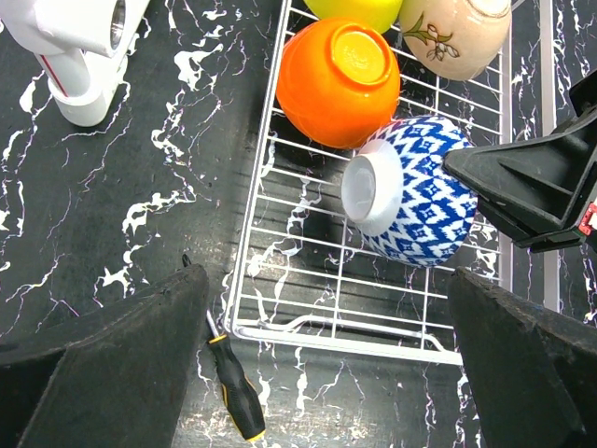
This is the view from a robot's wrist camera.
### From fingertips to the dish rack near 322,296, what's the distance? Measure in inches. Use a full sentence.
The distance separating the dish rack near 322,296 from the fingertips is 9.0 inches.

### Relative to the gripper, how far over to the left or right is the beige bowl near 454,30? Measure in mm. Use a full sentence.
To line the gripper up with the beige bowl near 454,30, it needs to move 116 millimetres to the right.

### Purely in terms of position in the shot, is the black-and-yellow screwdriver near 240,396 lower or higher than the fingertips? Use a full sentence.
The black-and-yellow screwdriver near 240,396 is lower in the shot.

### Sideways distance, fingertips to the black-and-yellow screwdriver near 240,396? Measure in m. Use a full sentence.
Measured left/right from the fingertips, the black-and-yellow screwdriver near 240,396 sits 0.069 metres to the left.

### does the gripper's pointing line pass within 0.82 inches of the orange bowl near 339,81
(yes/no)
No.

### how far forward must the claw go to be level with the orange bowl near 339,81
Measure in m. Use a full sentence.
The forward offset of the orange bowl near 339,81 from the gripper's fingertips along the gripper's pointing direction is 0.204 metres.

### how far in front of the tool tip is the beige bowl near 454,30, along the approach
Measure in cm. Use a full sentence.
Projected onto the approach axis, the distance from the fingertips to the beige bowl near 454,30 comes to 29.9 centimetres.

